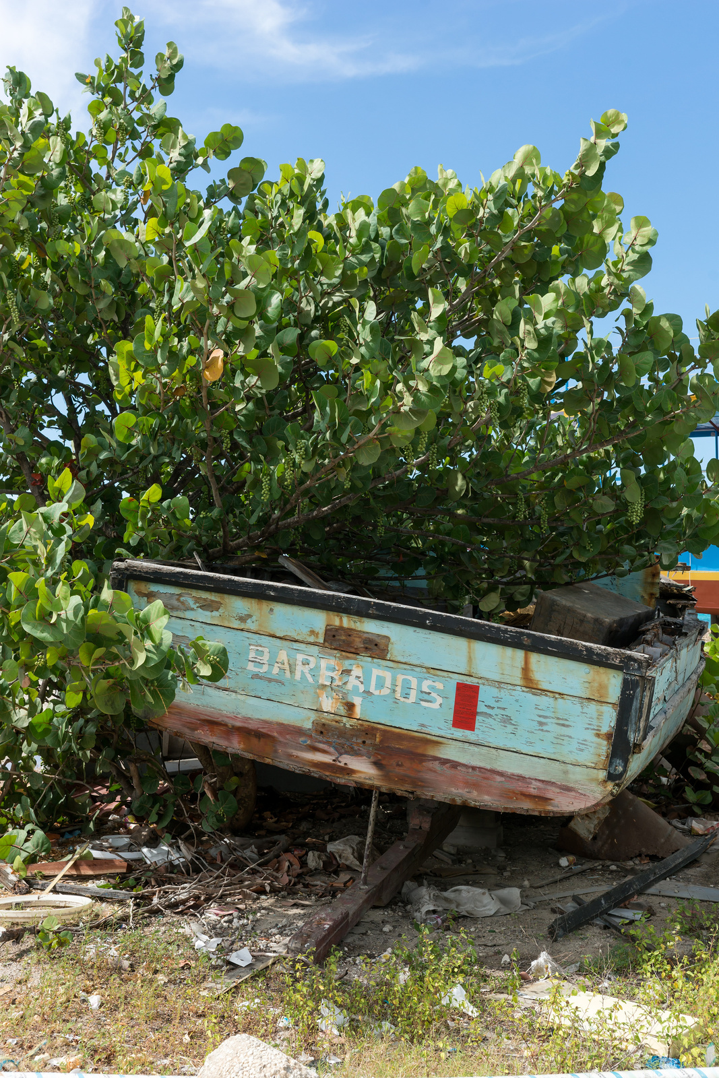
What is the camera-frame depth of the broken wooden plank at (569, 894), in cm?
423.4
